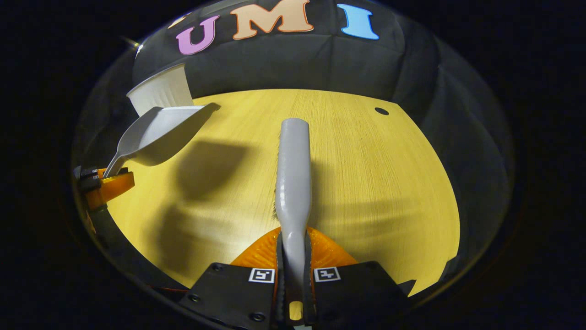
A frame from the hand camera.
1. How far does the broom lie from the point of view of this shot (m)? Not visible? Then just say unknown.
Roughly 0.122 metres
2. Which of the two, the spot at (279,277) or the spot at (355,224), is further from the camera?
The spot at (355,224)
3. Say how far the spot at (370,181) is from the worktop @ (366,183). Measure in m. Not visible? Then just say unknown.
Roughly 0.010 metres
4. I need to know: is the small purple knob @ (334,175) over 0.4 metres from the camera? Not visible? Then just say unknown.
unknown
